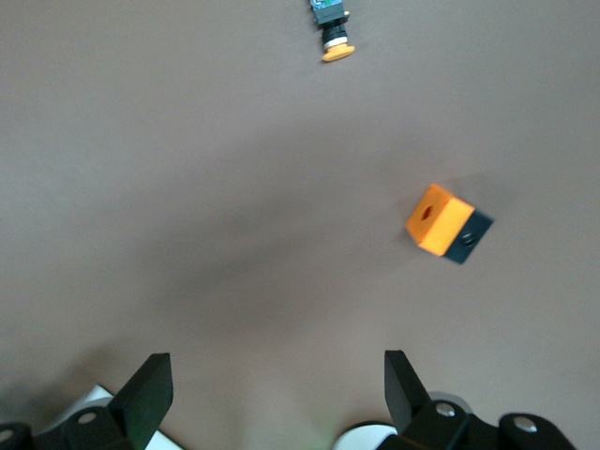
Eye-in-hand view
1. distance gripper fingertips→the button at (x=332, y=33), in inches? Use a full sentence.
Right now, the button at (x=332, y=33) is 14.8 inches from the gripper tips.
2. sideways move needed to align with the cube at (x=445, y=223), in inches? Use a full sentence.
The left-right offset of the cube at (x=445, y=223) with respect to the end effector is 7.5 inches right.
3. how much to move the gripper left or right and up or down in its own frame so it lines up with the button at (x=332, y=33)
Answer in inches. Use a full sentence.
To center the button at (x=332, y=33) on the tool axis, the gripper moves 1.9 inches right and 9.8 inches up.
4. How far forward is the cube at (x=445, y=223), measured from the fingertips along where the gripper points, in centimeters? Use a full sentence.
The cube at (x=445, y=223) lies ahead of the gripper tips, along the gripper axis, by 28.5 centimeters.
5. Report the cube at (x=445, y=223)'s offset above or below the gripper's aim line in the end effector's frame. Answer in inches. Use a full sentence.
The up/down offset of the cube at (x=445, y=223) from the tool axis, in the gripper's own frame, is 1.2 inches up.
